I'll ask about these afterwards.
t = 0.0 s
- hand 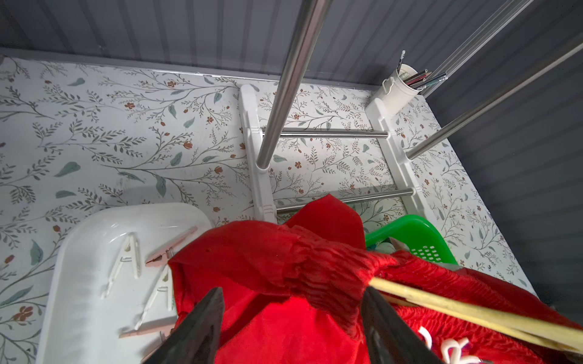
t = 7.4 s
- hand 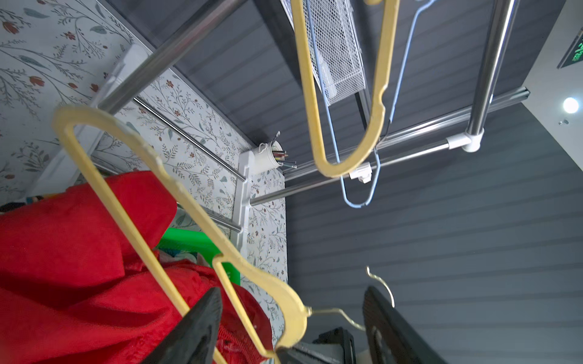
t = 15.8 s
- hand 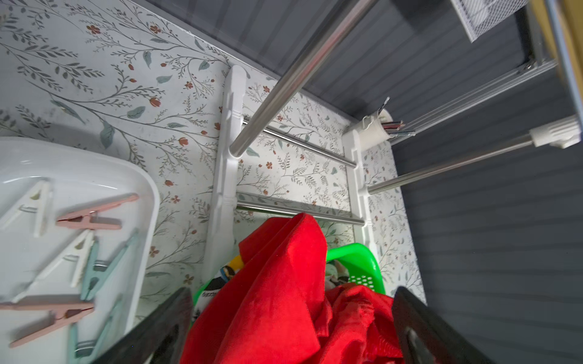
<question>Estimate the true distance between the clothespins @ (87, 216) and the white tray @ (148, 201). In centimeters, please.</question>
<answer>6.2 cm.</answer>
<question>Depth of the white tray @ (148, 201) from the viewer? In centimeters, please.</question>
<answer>26.9 cm.</answer>
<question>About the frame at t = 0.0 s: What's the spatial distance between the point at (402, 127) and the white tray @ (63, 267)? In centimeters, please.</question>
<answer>78.1 cm.</answer>
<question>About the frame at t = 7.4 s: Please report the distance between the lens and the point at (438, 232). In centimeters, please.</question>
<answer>65.0 cm.</answer>
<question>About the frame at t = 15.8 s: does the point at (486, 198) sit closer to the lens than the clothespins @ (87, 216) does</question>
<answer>No.</answer>
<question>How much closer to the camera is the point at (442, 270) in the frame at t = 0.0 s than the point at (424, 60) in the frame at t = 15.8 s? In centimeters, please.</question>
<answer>41.2 cm.</answer>
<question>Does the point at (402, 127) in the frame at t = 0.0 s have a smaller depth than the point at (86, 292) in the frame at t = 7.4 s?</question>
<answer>No.</answer>
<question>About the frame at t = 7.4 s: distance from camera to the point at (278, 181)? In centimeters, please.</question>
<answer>93.3 cm.</answer>
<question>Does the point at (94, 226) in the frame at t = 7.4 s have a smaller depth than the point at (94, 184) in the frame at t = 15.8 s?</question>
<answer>Yes.</answer>
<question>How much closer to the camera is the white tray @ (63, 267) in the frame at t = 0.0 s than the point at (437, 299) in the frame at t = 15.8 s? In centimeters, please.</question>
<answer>45.0 cm.</answer>
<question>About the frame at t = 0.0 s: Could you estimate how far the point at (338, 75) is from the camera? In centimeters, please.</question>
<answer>64.2 cm.</answer>
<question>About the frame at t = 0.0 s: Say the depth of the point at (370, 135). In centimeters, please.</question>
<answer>53.0 cm.</answer>
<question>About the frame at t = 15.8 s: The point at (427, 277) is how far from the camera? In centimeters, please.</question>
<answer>70.8 cm.</answer>
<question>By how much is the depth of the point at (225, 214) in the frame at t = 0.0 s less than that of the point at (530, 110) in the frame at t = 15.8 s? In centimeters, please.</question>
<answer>21.2 cm.</answer>
